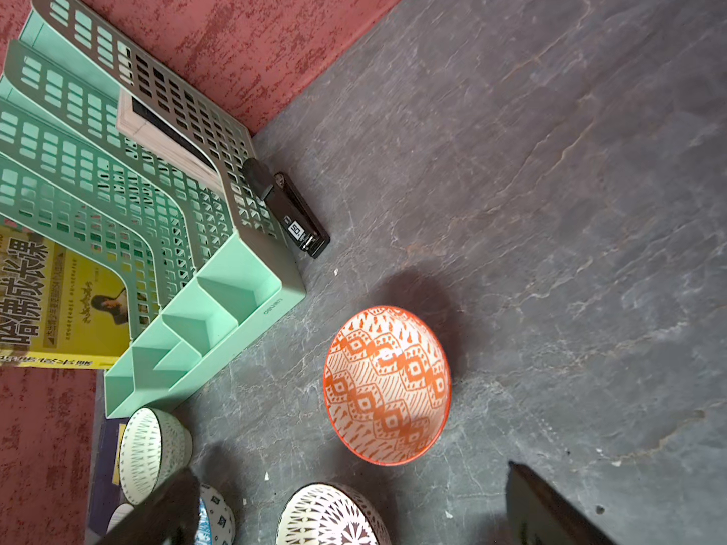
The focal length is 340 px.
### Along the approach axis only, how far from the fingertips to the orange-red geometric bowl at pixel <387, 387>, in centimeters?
18.8 cm

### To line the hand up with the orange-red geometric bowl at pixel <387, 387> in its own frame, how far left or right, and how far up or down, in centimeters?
Right: 3.7 cm and down: 12.9 cm

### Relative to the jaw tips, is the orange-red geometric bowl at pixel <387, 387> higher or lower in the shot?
Higher

